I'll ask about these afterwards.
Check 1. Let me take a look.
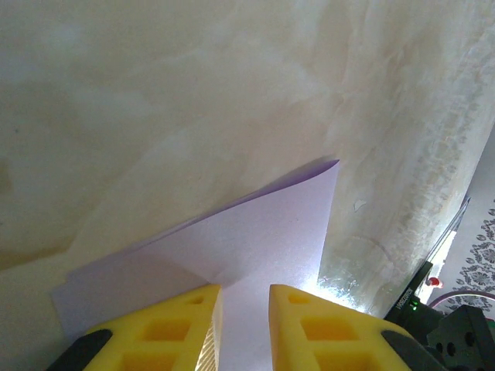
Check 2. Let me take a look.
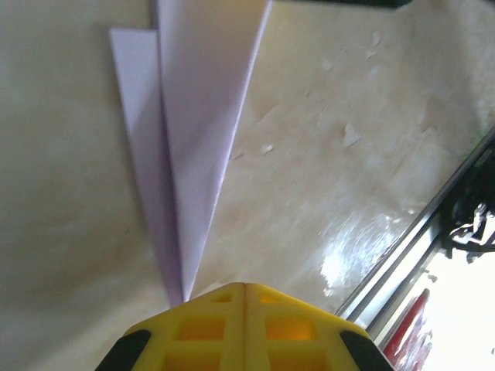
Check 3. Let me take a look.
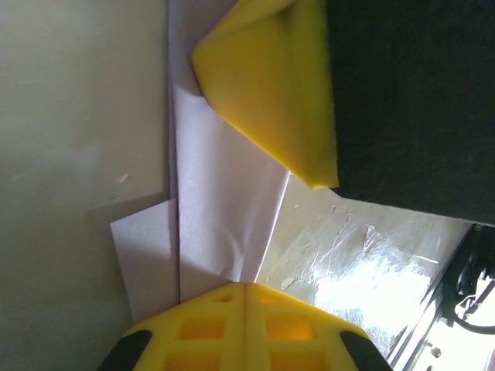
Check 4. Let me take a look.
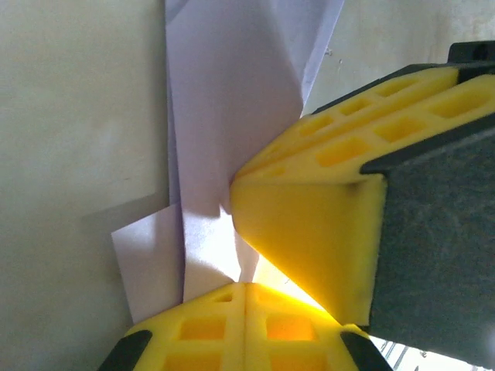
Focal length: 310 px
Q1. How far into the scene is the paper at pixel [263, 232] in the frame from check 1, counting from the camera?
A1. 10.0 centimeters.

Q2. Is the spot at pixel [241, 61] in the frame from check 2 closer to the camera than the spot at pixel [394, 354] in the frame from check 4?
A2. Yes.

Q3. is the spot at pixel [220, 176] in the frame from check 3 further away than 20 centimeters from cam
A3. No.

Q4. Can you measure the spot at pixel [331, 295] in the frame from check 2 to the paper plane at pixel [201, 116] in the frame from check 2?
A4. 13.8 centimeters.

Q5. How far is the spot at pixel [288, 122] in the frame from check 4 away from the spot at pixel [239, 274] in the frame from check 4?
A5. 5.0 centimeters.

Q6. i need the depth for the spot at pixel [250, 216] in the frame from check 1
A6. 9.2 centimeters.

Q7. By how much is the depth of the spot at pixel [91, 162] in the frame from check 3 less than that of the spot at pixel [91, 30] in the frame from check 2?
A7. 2.4 centimeters.

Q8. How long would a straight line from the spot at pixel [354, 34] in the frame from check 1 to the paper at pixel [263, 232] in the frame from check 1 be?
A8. 7.0 centimeters.

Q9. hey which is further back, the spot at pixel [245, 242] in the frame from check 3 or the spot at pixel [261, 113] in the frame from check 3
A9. The spot at pixel [245, 242] in the frame from check 3.

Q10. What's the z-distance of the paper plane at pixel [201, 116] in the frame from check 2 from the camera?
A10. 11.1 centimeters.

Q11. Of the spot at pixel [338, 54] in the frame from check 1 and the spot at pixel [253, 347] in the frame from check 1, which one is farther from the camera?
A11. The spot at pixel [253, 347] in the frame from check 1.

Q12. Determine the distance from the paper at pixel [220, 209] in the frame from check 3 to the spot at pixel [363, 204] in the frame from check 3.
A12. 8.4 centimeters.

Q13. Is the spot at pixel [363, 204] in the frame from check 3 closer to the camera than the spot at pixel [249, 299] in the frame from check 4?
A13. No.

